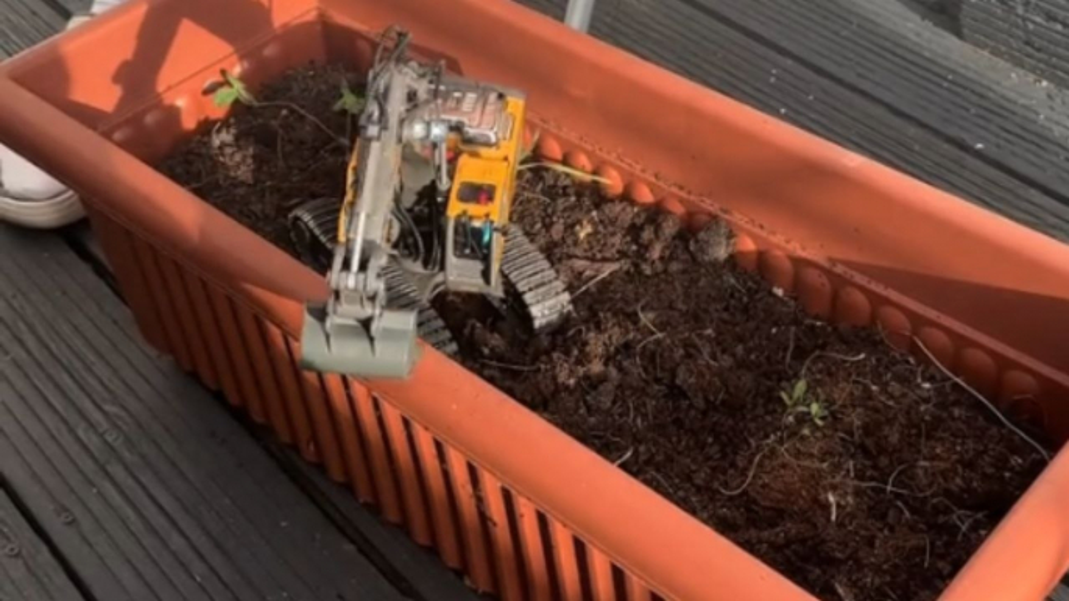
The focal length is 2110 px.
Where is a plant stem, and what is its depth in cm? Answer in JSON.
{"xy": [982, 400], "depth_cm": 140.5}
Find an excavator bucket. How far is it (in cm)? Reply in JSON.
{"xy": [359, 344], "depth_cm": 121.1}
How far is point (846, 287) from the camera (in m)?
1.450
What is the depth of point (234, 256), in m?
1.357
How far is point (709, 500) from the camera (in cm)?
139.0
